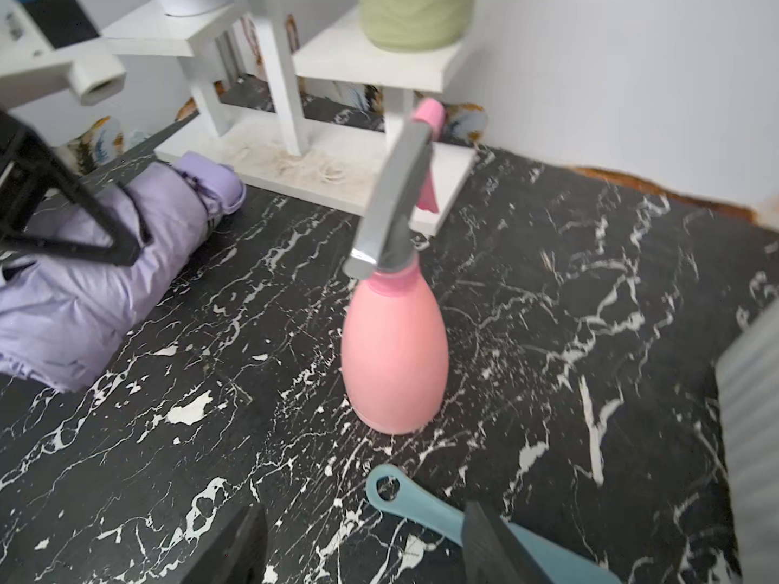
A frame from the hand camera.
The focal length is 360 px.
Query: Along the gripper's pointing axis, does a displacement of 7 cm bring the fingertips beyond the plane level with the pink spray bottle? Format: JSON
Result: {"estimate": false}
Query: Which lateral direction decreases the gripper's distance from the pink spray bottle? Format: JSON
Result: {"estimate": "right"}
